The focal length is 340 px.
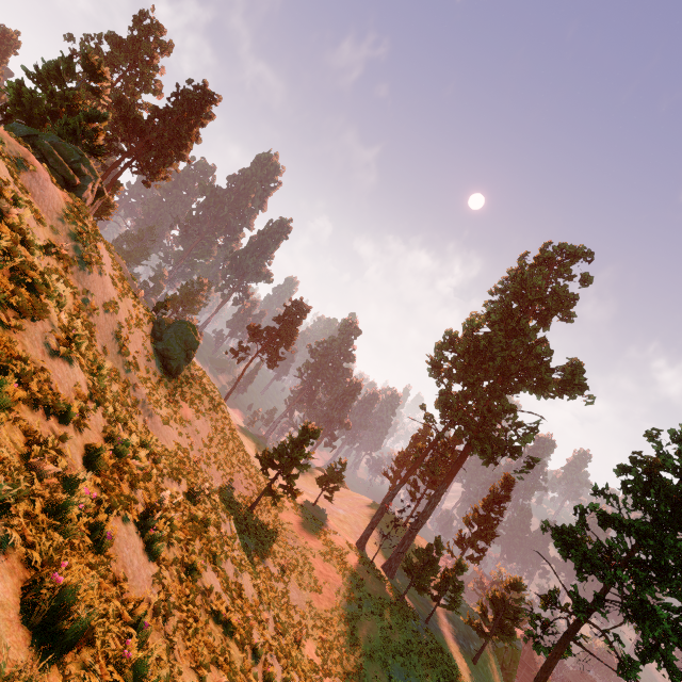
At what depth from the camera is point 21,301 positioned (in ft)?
18.3

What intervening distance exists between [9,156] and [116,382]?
924 centimetres

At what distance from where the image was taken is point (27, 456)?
13.9ft

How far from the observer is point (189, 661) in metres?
6.01

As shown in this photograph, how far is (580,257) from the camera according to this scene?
38969mm

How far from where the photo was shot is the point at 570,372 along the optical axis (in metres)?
31.6

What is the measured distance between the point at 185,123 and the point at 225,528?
4597 centimetres

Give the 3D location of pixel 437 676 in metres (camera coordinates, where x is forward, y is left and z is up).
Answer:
(24.41, -6.90, -23.99)

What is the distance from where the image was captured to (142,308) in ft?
75.6

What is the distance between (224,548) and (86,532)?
9067 millimetres

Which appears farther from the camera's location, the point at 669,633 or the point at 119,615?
the point at 669,633

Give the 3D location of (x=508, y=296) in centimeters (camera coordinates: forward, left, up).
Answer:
(3841, -1890, 498)

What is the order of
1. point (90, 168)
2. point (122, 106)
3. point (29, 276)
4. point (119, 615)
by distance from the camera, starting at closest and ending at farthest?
point (119, 615) < point (29, 276) < point (90, 168) < point (122, 106)

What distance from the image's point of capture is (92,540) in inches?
191

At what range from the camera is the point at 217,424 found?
29891mm

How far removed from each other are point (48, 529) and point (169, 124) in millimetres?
48119

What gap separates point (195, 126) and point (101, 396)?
46.1 m

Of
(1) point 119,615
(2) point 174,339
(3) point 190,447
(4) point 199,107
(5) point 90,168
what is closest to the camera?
(1) point 119,615

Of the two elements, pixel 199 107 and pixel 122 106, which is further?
pixel 199 107

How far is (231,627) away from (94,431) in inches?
234

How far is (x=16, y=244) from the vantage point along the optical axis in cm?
617

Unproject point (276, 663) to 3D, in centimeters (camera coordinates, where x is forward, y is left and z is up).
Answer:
(988, 187, -933)

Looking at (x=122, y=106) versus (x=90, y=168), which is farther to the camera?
(x=122, y=106)
